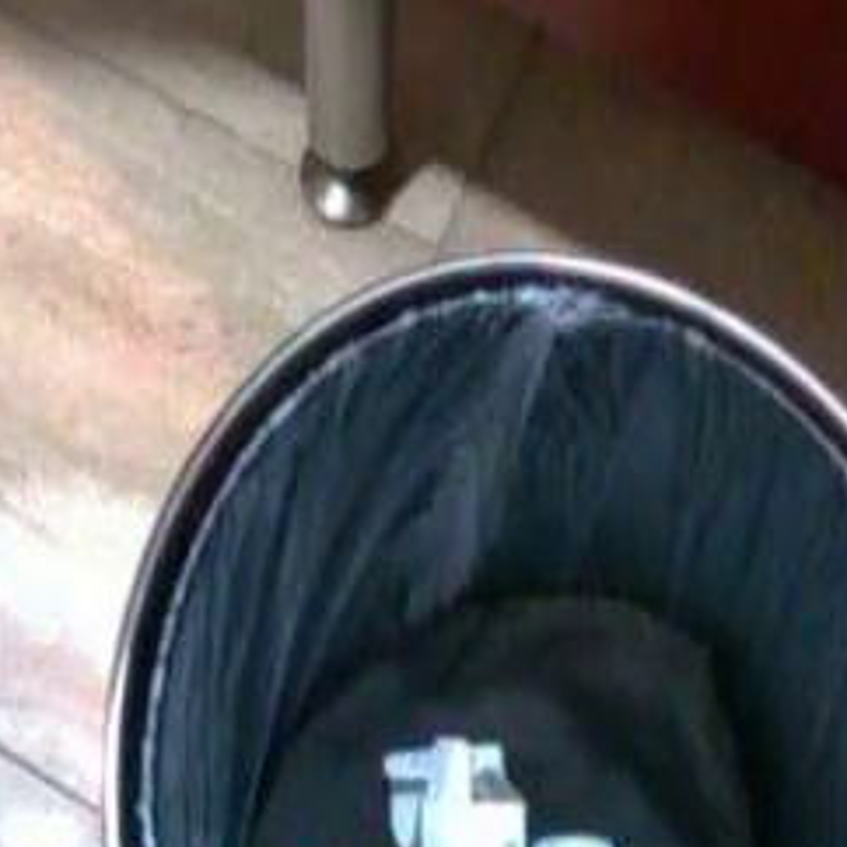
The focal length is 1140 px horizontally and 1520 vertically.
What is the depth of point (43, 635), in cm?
57.4
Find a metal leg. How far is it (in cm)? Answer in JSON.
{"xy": [348, 57], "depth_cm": 60.1}
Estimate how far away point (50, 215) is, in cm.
66.1
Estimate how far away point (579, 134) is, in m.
0.723
